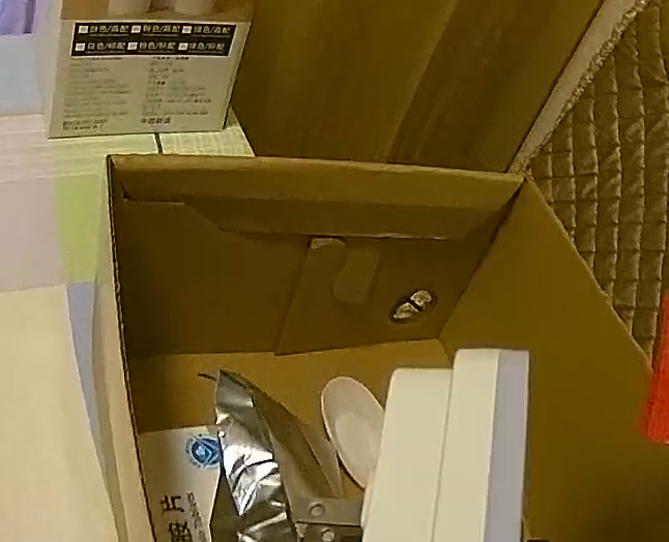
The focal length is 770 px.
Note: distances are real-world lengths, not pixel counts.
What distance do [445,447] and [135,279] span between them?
0.256 metres

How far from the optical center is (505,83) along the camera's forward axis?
89.7 centimetres

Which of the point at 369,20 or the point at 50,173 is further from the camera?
the point at 369,20

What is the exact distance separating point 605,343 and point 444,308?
129 millimetres

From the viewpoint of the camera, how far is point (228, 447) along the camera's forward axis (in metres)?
0.304

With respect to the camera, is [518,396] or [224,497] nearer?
[518,396]

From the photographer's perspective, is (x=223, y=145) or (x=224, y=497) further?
(x=223, y=145)

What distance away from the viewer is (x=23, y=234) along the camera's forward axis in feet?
1.463

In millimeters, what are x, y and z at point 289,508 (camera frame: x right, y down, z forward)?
(-17, 84, 268)

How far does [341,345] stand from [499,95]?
56.3 cm

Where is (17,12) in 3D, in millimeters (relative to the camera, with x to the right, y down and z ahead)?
(-640, -523, 1402)

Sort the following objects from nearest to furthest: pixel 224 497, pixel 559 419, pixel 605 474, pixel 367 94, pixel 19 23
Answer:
pixel 224 497
pixel 605 474
pixel 559 419
pixel 367 94
pixel 19 23

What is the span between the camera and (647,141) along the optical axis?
736 mm

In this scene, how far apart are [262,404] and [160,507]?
0.218ft

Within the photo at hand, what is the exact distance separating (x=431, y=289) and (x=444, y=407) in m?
0.292

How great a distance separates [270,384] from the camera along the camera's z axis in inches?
16.42

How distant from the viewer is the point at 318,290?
40.3 cm

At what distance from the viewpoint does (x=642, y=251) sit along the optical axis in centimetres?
74.1

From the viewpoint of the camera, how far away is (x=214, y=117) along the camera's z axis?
56.1 centimetres

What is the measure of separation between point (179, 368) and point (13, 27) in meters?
1.283

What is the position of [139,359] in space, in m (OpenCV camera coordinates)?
(-0.104, 0.045, 0.402)

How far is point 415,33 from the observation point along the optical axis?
78.6 cm

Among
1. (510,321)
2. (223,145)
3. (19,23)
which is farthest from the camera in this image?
(19,23)
